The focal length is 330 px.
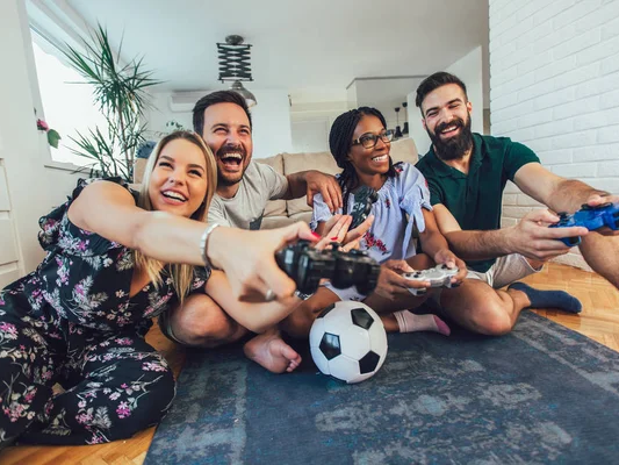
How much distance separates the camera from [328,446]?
787 millimetres

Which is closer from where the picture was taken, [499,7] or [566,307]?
[566,307]

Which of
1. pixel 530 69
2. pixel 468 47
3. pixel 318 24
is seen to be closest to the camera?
pixel 530 69

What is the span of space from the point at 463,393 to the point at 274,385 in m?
0.57

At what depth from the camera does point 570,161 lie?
210 centimetres

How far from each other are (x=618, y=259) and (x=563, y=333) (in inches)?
13.8

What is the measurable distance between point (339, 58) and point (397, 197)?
4.38 metres

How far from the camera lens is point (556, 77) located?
6.94 feet

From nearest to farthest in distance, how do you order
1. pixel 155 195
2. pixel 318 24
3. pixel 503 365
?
pixel 155 195 < pixel 503 365 < pixel 318 24

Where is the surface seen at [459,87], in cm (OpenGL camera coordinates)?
(69, 66, -155)

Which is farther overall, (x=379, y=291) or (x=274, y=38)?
(x=274, y=38)

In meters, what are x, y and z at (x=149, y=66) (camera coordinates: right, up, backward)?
(-2.36, 2.43, -4.85)

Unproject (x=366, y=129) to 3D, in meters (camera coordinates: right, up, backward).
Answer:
(0.24, 0.43, -1.40)

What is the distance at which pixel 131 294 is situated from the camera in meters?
0.98

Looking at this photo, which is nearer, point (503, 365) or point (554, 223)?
point (554, 223)

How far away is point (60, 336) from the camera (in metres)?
1.00

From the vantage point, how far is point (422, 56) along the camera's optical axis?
210 inches

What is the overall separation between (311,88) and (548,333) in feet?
20.0

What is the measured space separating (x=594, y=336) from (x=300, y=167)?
2.42 meters

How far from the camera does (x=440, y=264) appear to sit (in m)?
1.09

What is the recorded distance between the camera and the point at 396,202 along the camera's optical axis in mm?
1449

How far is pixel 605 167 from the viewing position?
75.8 inches

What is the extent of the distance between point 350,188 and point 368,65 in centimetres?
476
